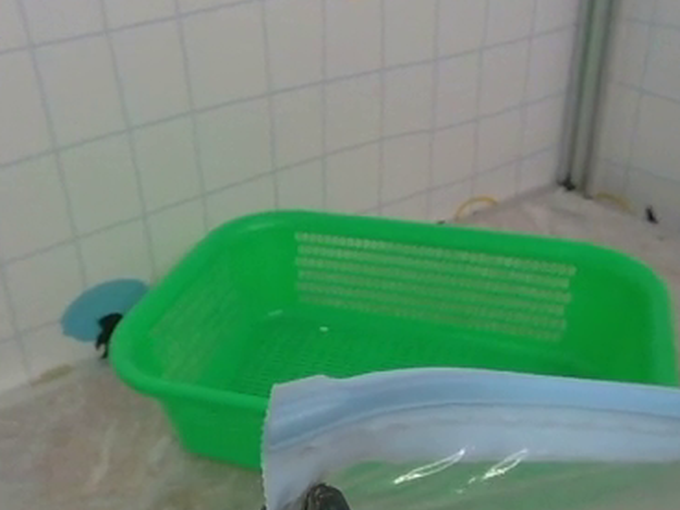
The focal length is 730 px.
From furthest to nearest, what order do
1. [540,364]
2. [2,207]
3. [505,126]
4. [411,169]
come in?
[505,126] → [411,169] → [540,364] → [2,207]

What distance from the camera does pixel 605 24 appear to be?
0.881m

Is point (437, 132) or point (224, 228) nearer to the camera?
point (224, 228)

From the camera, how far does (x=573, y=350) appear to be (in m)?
0.616

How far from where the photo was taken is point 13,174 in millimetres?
572

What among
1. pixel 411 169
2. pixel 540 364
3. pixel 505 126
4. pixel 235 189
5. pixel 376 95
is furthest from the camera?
pixel 505 126

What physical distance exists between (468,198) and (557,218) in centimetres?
11.0

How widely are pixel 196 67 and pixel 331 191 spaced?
20.8cm

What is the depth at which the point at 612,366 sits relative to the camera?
1.874ft

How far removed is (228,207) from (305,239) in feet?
0.299

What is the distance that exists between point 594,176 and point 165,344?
654 mm

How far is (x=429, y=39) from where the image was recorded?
0.775 meters

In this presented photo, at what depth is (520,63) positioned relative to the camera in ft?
2.853

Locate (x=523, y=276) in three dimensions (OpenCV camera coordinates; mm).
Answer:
(153, 18, 617)

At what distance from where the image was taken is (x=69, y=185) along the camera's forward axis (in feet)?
1.977

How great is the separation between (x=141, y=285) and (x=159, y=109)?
0.168 metres

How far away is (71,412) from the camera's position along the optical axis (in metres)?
0.585

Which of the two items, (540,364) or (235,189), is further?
(235,189)

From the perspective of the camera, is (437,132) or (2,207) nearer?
(2,207)

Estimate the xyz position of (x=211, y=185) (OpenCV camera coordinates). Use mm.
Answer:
(-122, -65, 685)

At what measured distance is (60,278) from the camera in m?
0.629

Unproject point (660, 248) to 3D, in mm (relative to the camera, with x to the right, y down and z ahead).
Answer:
(341, -6, 793)

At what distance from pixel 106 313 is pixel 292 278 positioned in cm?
17.9
